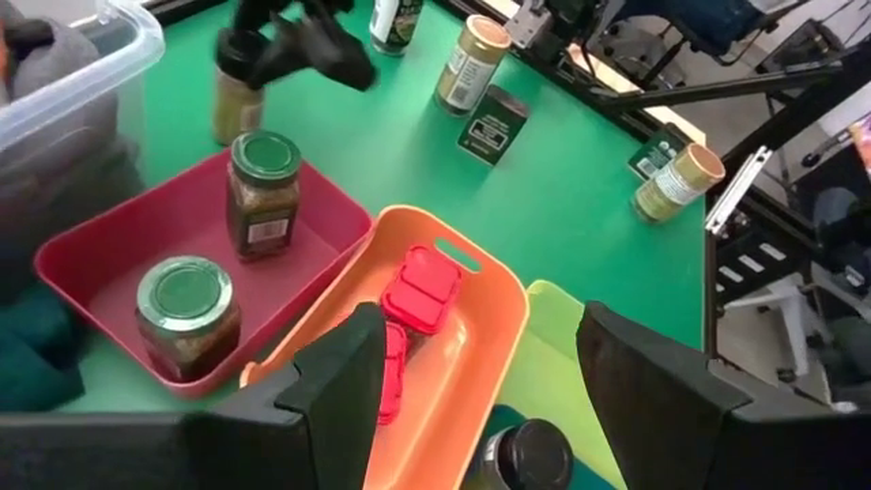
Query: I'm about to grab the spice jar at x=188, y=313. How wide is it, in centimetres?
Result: I'd estimate 5.0 cm.
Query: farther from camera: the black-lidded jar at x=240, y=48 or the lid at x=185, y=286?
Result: That's the black-lidded jar.
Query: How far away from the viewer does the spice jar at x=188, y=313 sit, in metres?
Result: I'd say 0.227 m.
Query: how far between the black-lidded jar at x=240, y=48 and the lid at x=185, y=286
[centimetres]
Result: I'd say 21.8 cm.
